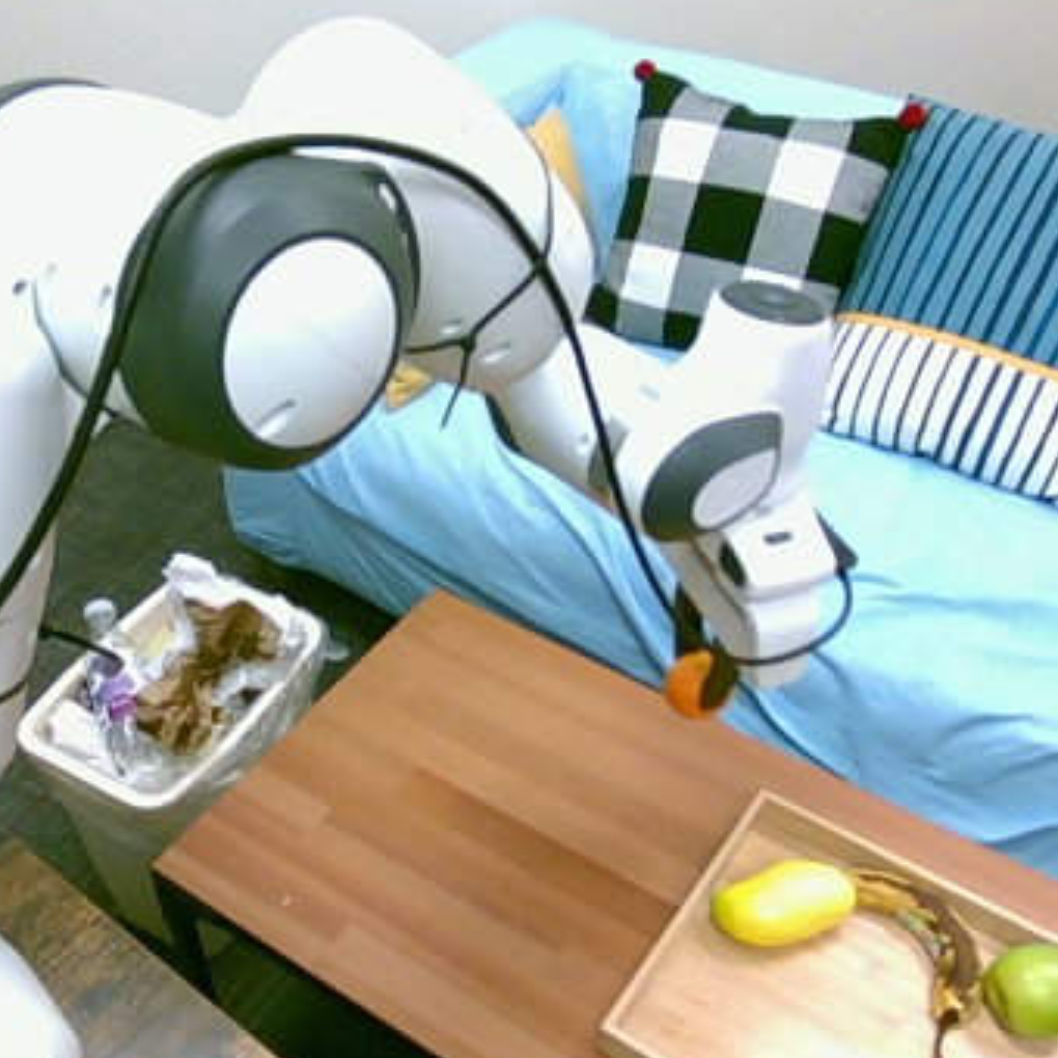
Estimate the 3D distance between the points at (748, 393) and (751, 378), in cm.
1.0
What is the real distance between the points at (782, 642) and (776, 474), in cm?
13.1
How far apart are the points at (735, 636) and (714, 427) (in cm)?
21.0
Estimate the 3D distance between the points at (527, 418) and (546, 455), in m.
0.028
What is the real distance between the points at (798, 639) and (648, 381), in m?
0.220
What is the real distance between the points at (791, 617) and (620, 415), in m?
0.199
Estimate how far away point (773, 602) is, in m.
0.858
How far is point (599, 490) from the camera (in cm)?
79.9
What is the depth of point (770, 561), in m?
0.845
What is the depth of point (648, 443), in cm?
76.1
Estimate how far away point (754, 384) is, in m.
0.767
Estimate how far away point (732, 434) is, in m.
0.756
